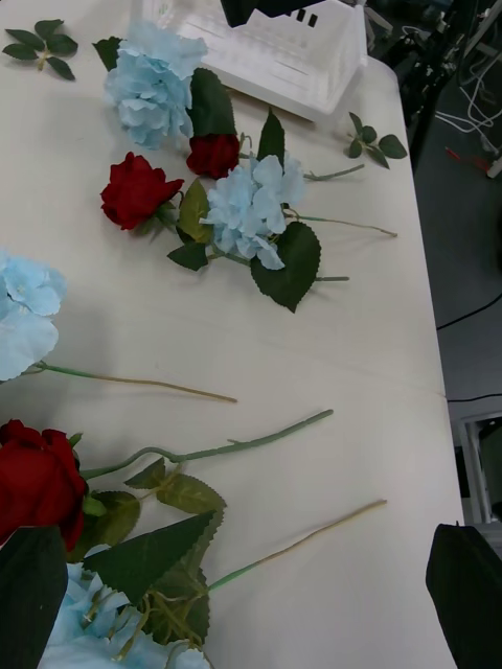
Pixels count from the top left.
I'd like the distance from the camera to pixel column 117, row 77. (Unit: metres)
0.486 m
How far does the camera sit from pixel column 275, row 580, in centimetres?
33.7 cm
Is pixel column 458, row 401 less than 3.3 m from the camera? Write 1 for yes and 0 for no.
1
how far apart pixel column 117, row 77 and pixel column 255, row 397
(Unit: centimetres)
41.3 cm
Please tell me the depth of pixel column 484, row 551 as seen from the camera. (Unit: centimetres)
8.8 cm
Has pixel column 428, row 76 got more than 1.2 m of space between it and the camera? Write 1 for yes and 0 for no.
0
